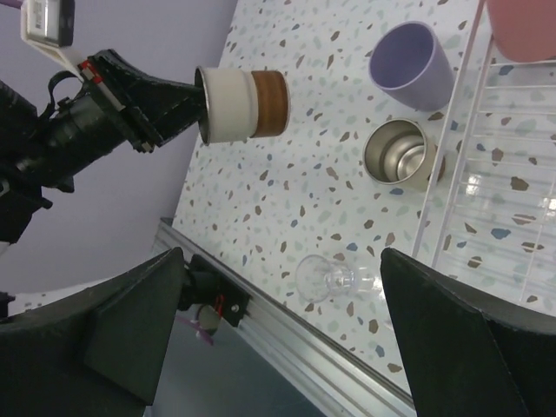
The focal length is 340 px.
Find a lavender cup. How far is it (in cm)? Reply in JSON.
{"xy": [410, 69], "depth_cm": 42.6}
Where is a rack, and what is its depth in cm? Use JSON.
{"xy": [495, 241], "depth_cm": 37.9}
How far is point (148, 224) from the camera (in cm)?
86.6
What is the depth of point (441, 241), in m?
0.393
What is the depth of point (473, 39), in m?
0.330
